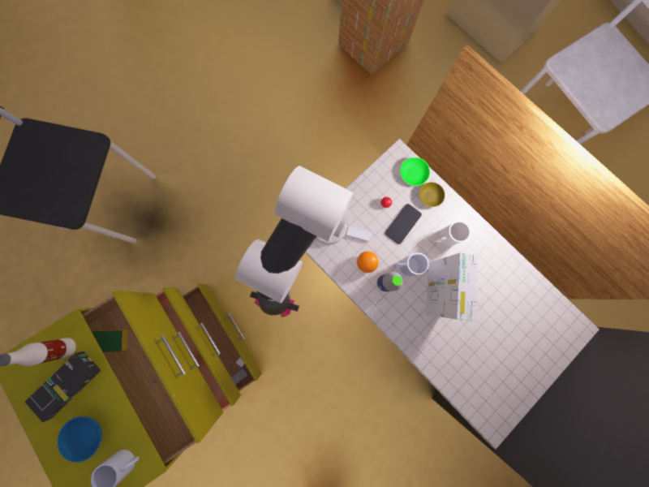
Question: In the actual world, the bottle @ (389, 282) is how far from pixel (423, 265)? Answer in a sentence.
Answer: It comes to 0.6 feet.

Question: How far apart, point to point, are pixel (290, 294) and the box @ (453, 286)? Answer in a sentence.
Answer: That's roughly 3.4 feet.

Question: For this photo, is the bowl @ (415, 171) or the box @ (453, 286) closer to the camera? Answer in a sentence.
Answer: Pretty sure it's the box.

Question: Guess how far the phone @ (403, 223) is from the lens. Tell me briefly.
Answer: Maybe 4.2 feet.

